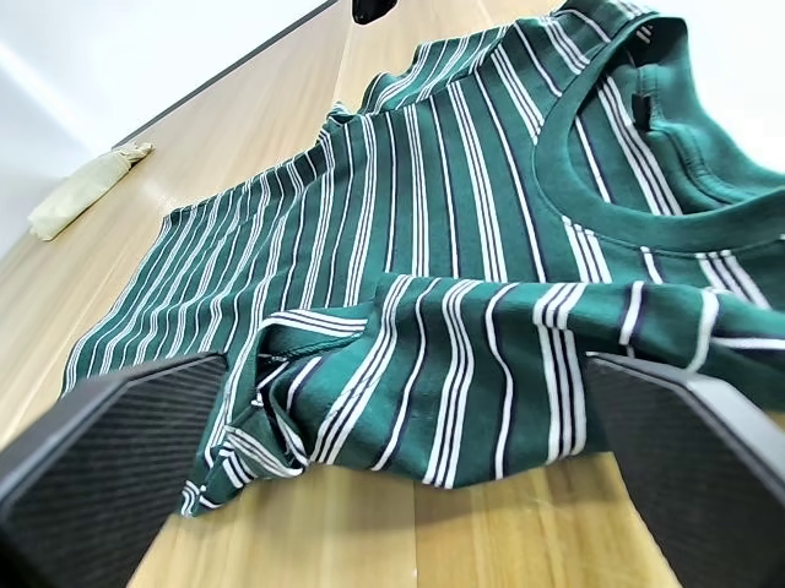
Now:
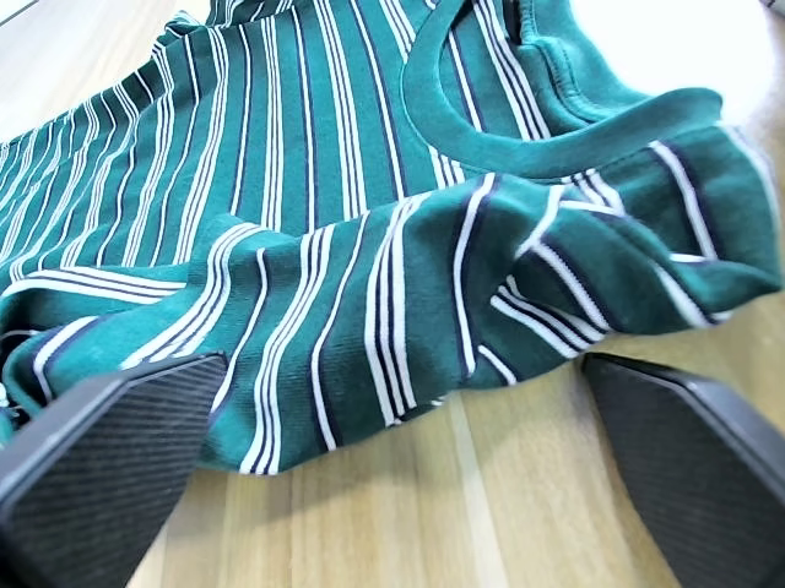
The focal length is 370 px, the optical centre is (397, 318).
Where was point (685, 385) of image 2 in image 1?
on the gripper
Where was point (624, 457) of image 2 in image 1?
on the gripper
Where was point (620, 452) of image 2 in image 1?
on the gripper
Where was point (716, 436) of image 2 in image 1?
on the gripper
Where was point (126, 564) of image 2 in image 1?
on the gripper
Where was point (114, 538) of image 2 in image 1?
on the gripper
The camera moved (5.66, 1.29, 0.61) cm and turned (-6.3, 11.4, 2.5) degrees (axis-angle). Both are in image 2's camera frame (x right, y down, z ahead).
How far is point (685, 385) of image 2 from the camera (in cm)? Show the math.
Same point in image 1: it moves with the camera, so can't triangulate
Depth ≈ 6.4 cm
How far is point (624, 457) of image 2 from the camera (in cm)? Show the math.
Same point in image 1: it moves with the camera, so can't triangulate
Depth ≈ 7.7 cm
